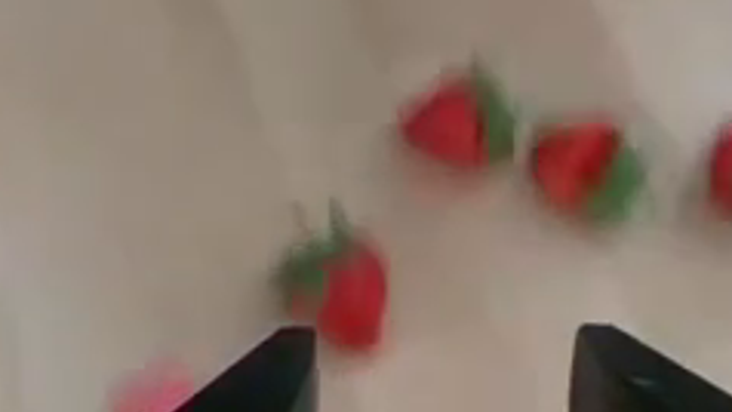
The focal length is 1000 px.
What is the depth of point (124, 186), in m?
0.33
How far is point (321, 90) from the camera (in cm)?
35.6
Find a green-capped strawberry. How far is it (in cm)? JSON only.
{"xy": [592, 173], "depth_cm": 32.0}
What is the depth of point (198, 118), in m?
0.34
